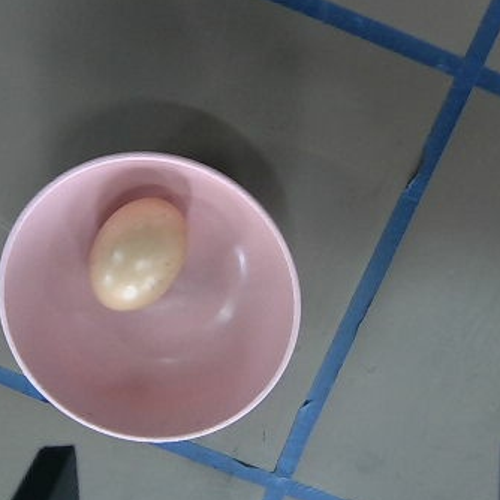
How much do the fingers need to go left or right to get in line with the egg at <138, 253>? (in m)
0.055 metres left
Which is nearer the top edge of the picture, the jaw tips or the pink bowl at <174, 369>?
the pink bowl at <174, 369>
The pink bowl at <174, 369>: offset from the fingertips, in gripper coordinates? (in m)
0.041 metres left; 0.042 metres down; 0.185 metres forward
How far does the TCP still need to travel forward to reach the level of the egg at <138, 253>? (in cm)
16.5 centimetres
